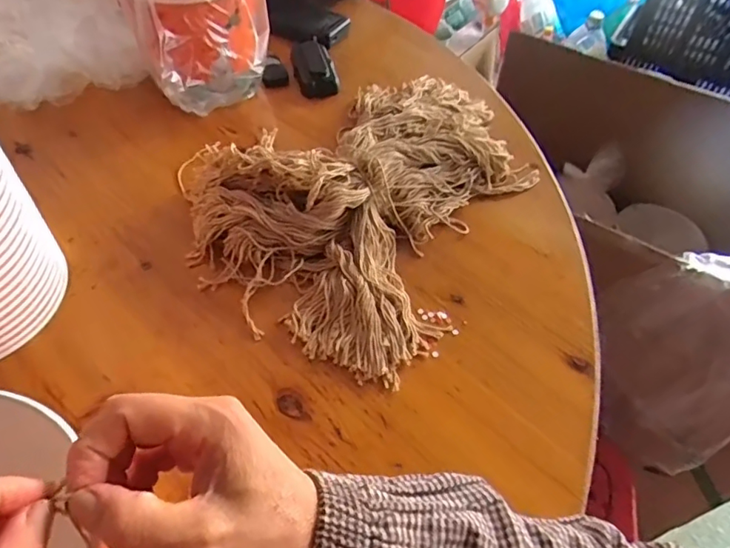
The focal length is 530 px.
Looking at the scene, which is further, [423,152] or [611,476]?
[611,476]

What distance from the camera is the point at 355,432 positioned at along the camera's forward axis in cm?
40.8

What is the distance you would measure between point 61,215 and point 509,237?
456mm

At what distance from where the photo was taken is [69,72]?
0.641 metres

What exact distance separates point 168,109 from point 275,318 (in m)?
0.345

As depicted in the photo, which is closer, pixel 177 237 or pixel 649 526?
pixel 177 237

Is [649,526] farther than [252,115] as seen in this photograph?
Yes

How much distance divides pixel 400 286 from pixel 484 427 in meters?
0.145

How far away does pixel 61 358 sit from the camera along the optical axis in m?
0.433

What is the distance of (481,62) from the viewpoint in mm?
984

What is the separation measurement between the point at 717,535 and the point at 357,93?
1.144m

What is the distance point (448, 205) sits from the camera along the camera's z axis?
0.551 m

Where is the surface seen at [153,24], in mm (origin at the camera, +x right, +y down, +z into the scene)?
(-218, -257, 543)

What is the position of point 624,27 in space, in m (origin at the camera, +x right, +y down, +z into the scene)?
(0.881, -0.839, 1.788)

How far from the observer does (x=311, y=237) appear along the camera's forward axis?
1.626 feet

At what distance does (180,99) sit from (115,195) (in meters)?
0.149

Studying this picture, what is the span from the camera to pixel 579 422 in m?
0.420

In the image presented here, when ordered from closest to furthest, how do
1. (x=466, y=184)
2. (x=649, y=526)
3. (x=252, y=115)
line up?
(x=466, y=184), (x=252, y=115), (x=649, y=526)

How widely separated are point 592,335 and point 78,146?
58.4cm

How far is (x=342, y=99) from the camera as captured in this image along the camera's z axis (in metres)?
0.677

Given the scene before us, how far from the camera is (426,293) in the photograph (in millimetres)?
495

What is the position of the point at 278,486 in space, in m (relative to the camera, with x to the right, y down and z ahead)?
(-0.038, 0.092, 0.228)

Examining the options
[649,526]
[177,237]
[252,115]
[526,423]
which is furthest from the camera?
[649,526]
